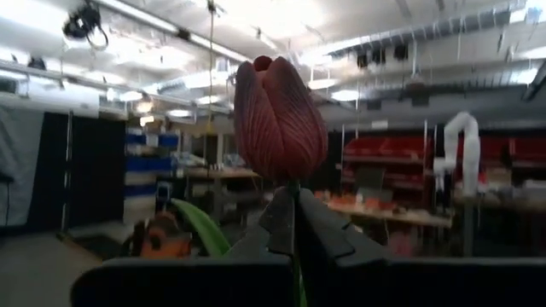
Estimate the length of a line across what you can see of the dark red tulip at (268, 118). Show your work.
Actual span ≈ 3.1 cm
Endpoints: (235, 122), (319, 114)
Span in the image = √((319 − 235)² + (122 − 114)²) = 84 px
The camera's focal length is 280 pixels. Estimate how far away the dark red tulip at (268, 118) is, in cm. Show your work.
Depth = focal length × actual span / span in the image = 280 × 3.1 / 84 = 10.3 cm
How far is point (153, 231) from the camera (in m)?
2.43
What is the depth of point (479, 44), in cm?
329.8
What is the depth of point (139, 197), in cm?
517.3
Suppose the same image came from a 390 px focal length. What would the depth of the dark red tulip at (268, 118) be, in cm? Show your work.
Depth = focal length × actual span / span in the image = 390 × 3.1 / 84 = 14.4 cm
